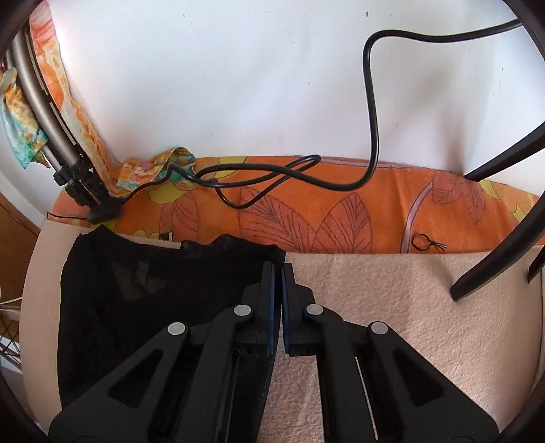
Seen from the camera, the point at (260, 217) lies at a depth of 15 cm.
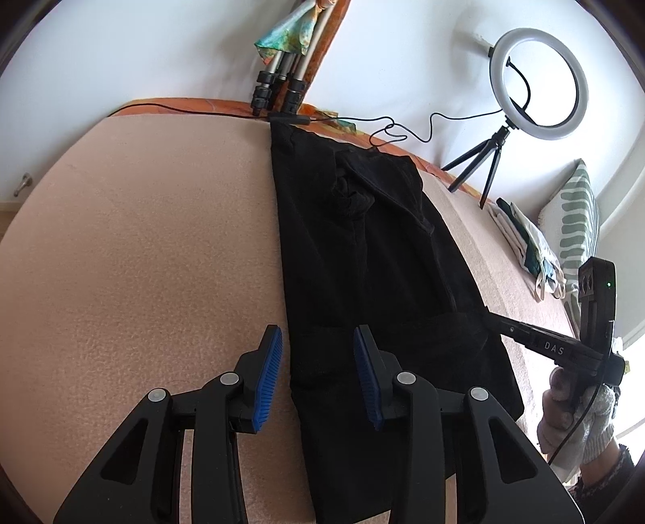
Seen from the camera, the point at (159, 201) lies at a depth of 17 cm.
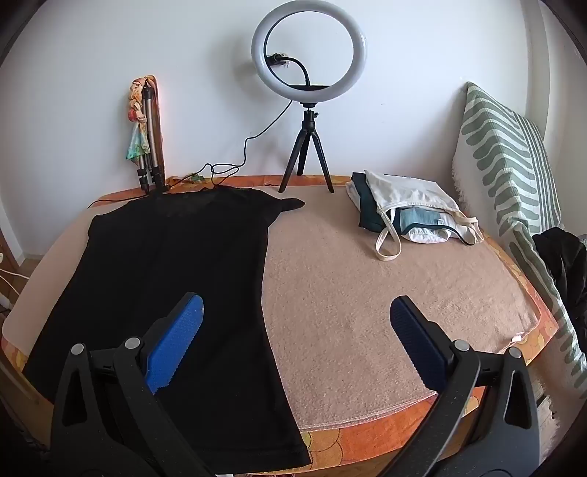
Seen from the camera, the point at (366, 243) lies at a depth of 38 cm.
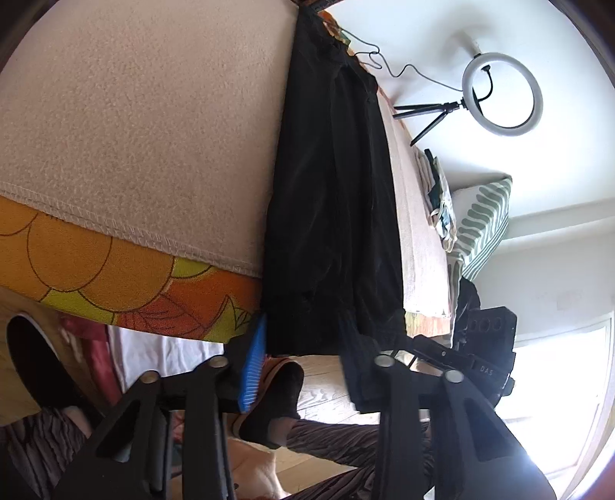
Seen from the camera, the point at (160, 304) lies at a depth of 9 cm.
